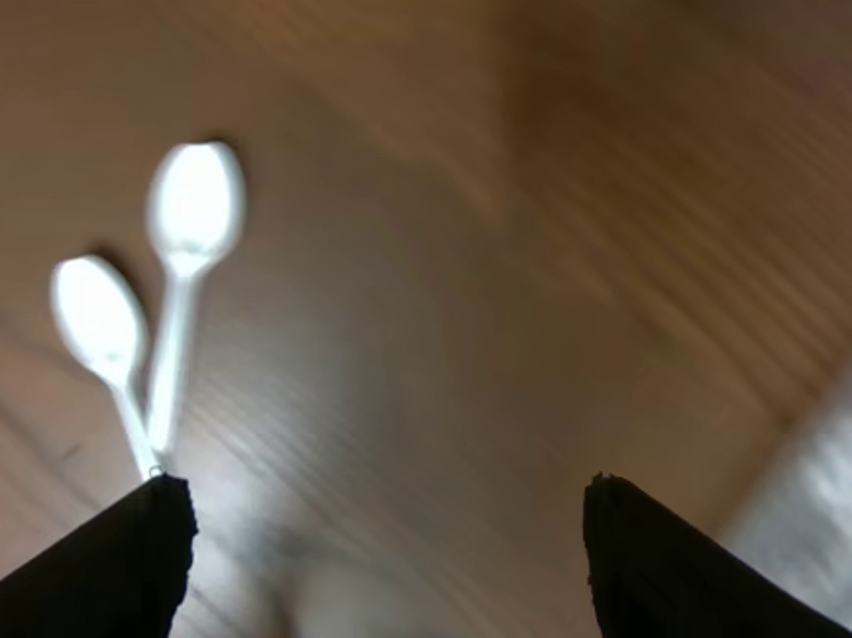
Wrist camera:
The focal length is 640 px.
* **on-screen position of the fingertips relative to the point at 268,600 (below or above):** above
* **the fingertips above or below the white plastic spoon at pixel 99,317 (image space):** below
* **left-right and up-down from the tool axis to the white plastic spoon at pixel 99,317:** left: 14.6 centimeters, down: 8.7 centimeters
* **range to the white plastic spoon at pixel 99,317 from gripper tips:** 27.5 centimeters
